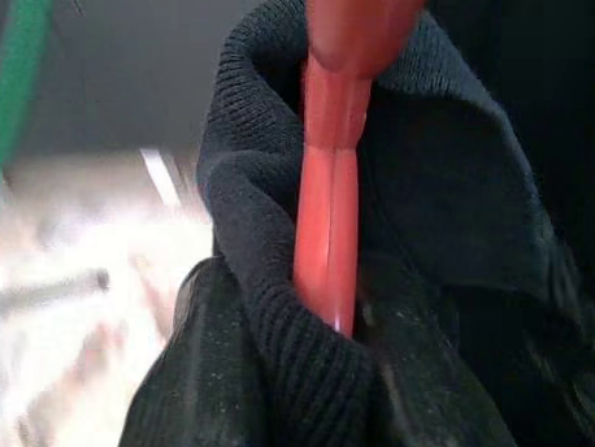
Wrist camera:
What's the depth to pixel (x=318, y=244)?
roughly 2.7 inches

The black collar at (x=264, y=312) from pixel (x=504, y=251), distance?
roughly 2.4 inches

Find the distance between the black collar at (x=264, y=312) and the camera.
roughly 2.5 inches

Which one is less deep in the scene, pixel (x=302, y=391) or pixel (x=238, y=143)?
pixel (x=302, y=391)

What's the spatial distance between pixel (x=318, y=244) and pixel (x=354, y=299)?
roughly 0.3 inches

